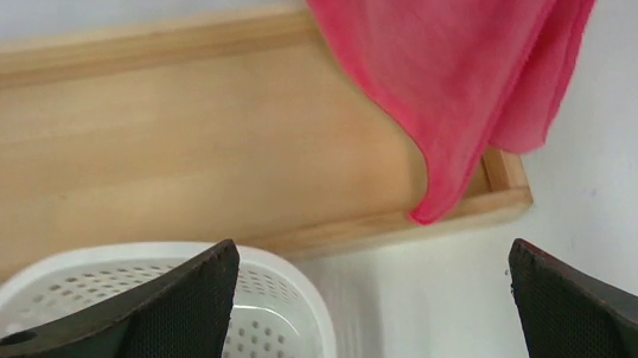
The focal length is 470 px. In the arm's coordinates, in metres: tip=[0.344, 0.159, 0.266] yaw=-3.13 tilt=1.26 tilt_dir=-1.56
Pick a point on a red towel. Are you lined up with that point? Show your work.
Red towel: pixel (452, 6)
Going straight down, the gripper lands at: (374, 329)
Error right in the image ≈ 0.042 m
Error up in the image ≈ 0.138 m
Image right, in the arm's axes = (cos(yaw), sin(yaw)) = (cos(-3.13), sin(-3.13)) = (-1.000, -0.012)
Image up, in the arm's axes = (-sin(yaw), cos(yaw)) = (0.012, -1.000)
Move = error right * image right + error up * image up = 0.042 * (-1.000, -0.012) + 0.138 * (0.012, -1.000) = (-0.040, -0.139) m
Goal = tip + move = (0.344, 0.159) + (-0.040, -0.139) = (0.304, 0.020) m
Length of the move = sqrt((-0.040)^2 + (-0.139)^2) = 0.145 m
Lined up (within 0.02 m)? 0.145 >= 0.02, so no
